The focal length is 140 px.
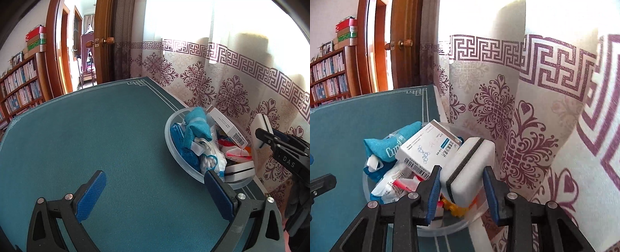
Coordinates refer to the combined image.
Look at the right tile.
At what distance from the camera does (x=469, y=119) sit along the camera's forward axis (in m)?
0.309

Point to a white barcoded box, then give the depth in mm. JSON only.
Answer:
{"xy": [428, 151], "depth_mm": 171}

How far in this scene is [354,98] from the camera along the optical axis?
48.3 centimetres

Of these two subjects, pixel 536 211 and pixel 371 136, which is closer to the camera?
pixel 536 211

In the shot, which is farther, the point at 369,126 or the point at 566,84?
the point at 369,126

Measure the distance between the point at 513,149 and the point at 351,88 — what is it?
162.0 cm

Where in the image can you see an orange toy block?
[457, 208]

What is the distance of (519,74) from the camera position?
208 mm

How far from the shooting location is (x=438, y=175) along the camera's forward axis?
10.7cm

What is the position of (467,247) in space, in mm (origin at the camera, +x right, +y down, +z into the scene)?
(5, 160, 129)

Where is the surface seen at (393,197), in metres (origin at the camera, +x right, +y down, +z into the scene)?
(-0.095, 0.094, 0.147)

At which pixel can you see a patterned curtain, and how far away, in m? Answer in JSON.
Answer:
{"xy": [540, 115], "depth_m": 0.130}

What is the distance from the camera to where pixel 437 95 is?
0.514 metres

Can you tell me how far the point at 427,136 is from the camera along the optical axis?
0.632 ft

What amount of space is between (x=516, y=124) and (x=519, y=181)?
0.094 metres

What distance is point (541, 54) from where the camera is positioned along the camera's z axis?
0.332 feet

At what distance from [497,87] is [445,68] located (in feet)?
0.773

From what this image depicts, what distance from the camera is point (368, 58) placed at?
114.5 cm

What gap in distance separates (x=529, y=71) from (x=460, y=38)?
0.157 m

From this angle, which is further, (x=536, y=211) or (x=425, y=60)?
(x=425, y=60)

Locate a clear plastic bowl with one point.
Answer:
(366, 189)

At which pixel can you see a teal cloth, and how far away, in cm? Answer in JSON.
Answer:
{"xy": [390, 147], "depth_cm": 17.7}
